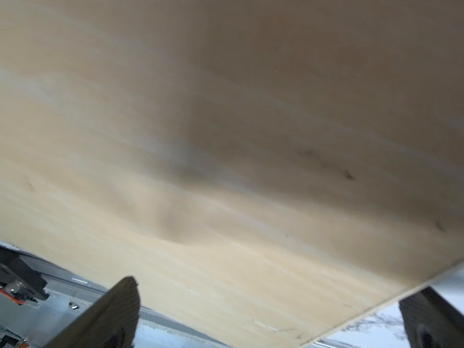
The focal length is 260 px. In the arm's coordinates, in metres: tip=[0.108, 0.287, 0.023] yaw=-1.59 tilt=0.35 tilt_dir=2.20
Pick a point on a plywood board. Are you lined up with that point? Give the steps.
Plywood board: pixel (261, 106)
Spot straight below the gripper: (272, 274)
Offset right in the image ≈ -0.003 m
Offset up in the image ≈ 0.068 m
Image right, in the arm's axes = (cos(yaw), sin(yaw)) = (cos(-1.59), sin(-1.59)) = (-0.019, -1.000)
Image up, in the arm's axes = (-sin(yaw), cos(yaw)) = (1.000, -0.019)
Move = offset right * image right + offset up * image up = -0.003 * (-0.019, -1.000) + 0.068 * (1.000, -0.019) = (0.068, 0.002) m
Goal = tip + move = (0.108, 0.287) + (0.068, 0.002) = (0.176, 0.289) m
Distance to move = sqrt(0.068^2 + 0.002^2) = 0.068 m
Lined up (within 0.02 m)? 0.068 >= 0.02, so no
